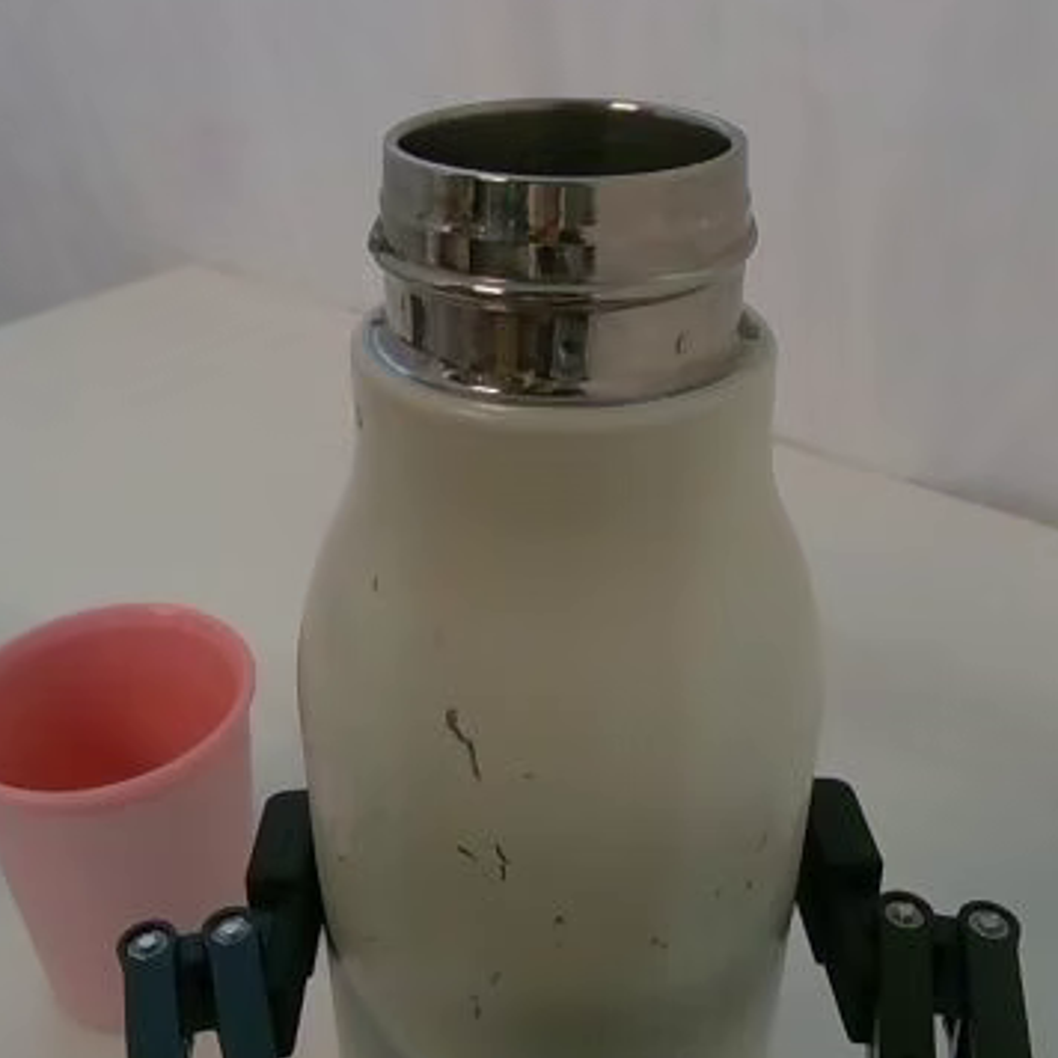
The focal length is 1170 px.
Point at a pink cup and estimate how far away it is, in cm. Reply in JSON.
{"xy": [99, 735], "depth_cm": 29.6}
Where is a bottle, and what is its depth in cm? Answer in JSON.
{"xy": [560, 661], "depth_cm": 12.0}
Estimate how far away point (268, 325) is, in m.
0.700
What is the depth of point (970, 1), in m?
0.423
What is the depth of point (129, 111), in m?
0.741
